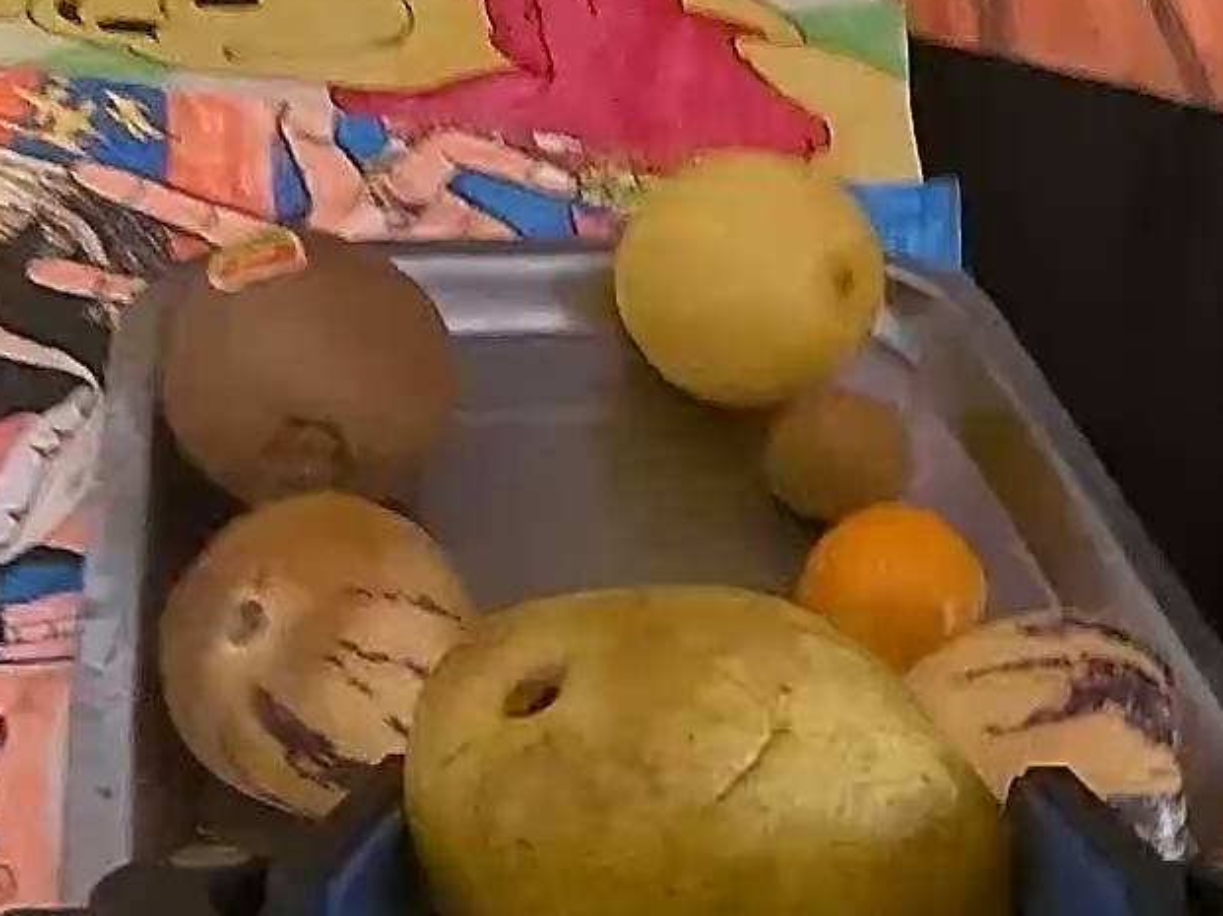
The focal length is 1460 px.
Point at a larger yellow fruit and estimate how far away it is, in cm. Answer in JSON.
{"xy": [708, 855], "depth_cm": 11.5}
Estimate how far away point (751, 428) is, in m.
0.32
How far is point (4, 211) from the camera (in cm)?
33.1
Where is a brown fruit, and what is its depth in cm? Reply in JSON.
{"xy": [314, 365], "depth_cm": 24.5}
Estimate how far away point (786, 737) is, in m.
0.12
